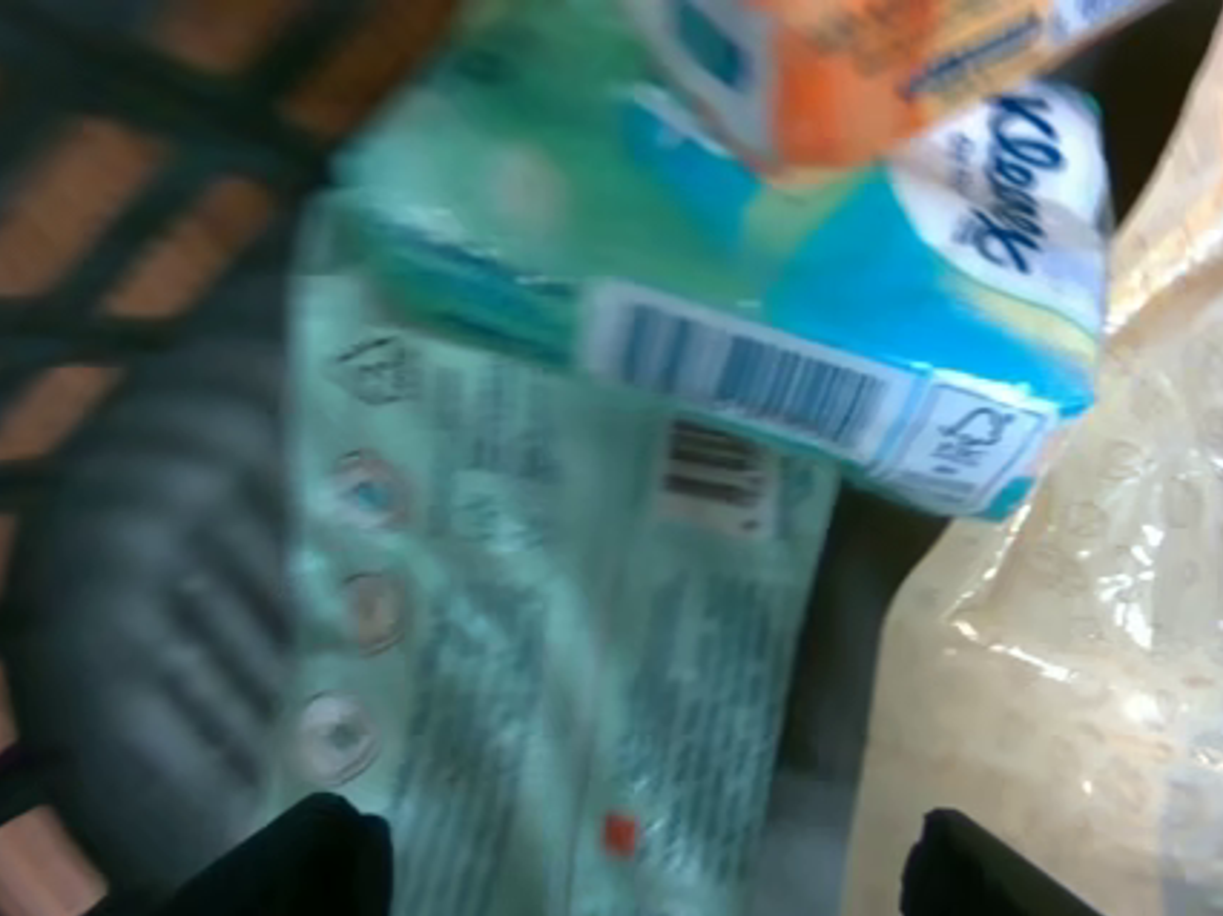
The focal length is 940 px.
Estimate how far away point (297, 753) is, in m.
0.130
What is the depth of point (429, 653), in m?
0.131
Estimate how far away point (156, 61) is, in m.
0.095
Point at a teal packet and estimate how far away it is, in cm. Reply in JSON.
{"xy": [555, 555], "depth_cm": 12.6}
